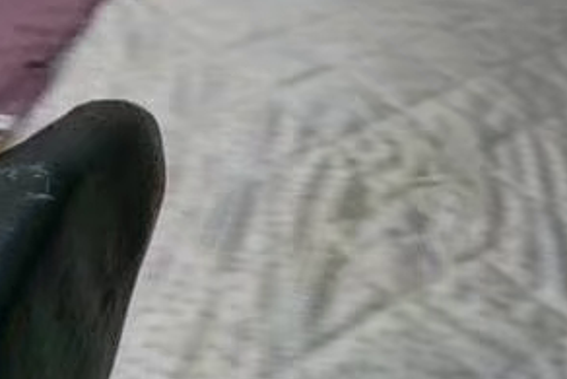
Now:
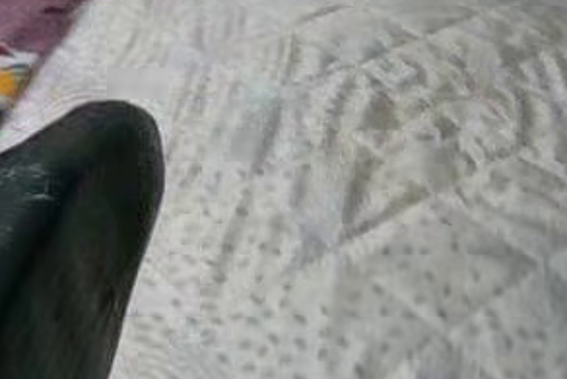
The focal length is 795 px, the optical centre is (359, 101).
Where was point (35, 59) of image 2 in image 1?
[13, 122]
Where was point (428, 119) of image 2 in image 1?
[399, 210]
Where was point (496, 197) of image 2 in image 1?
[457, 308]
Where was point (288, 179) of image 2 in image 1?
[255, 278]
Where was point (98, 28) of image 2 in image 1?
[78, 84]
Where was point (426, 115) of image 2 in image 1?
[398, 205]
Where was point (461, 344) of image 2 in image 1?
out of view
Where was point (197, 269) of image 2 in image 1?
out of view
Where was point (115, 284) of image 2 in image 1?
on the gripper
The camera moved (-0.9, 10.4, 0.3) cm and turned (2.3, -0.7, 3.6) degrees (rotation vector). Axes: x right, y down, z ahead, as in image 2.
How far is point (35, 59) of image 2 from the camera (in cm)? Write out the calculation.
In image 1: (13, 122)
Lens distortion: small
Without the rotation = (13, 122) rotated by (-2.3, 0.7, -3.6) degrees = (27, 175)
Shift in y = 175 - 59 = 116 px
Pixels from centre = 175 - 101 = 74 px
Depth = (focal length × move down - pixels from centre × move ahead) / shift = (795 × 10.4 - 74 × 0.3) / 116 = (8268 - 22.2) / 116 = 8245.8 / 116 = 71.1 cm
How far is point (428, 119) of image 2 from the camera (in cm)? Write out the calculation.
In image 1: (399, 210)
Lens distortion: small
Without the rotation = (399, 210) rotated by (-2.3, 0.7, -3.6) degrees = (417, 240)
Shift in y = 240 - 119 = 121 px
Pixels from centre = 240 - 101 = 139 px
Depth = (focal length × move down - pixels from centre × move ahead) / shift = (795 × 10.4 - 139 × 0.3) / 121 = (8268 - 41.7) / 121 = 8226.3 / 121 = 68.0 cm
